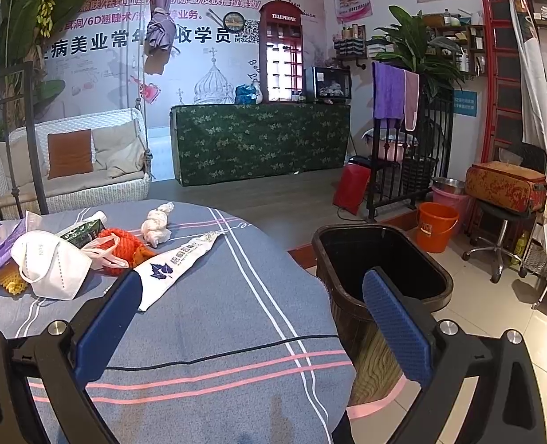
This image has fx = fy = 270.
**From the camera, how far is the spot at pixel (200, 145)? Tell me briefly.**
Looks like 2.370 metres.

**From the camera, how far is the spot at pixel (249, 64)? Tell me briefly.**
Looks like 2.674 metres.

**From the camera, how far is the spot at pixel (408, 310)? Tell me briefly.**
Looks like 0.079 metres.

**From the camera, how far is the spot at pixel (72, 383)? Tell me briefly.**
Looks like 0.043 metres.

